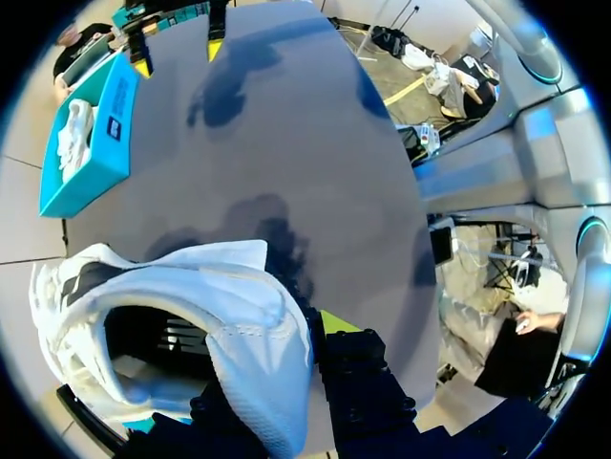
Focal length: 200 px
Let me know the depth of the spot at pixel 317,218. ~0.384 m
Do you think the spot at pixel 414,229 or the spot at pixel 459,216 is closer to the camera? The spot at pixel 414,229
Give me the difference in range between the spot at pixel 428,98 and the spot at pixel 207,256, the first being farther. ~1.255 m
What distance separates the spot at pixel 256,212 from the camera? ~0.366 m
